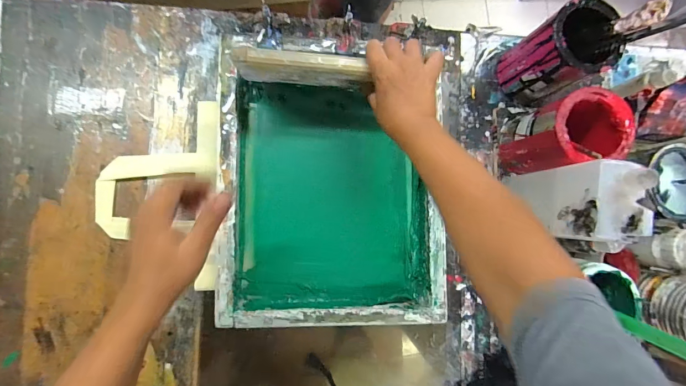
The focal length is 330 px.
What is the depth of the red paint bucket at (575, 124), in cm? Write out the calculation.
Edges: (498, 147), (636, 127)
Physical size: about 21.4 cm
Size in the image = sqrt((636 - 498)^2 + (147 - 127)^2) = 139 px
Distance = focal length * physical size / size in the image = 330 * 21.4 / 139 = 50.8 cm
